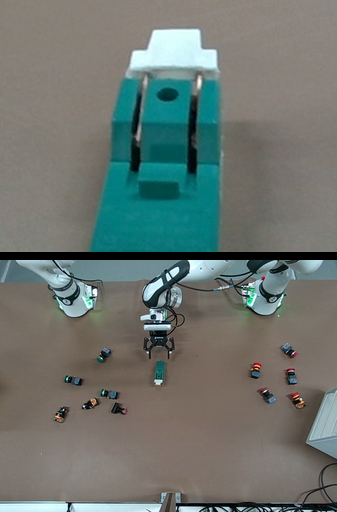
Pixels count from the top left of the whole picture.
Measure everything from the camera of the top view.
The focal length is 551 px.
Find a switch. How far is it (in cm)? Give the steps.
Location: (156, 225)
Edges: (99, 204), (220, 204)
Size in the image = 220 − 99 = 121 px
Real size ≈ 4.3 cm
Depth = focal length × real size / size in the image = 551 × 4.3 / 121 = 19.6 cm
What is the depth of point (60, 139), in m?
0.269
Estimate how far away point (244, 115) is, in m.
0.282
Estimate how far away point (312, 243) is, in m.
0.218
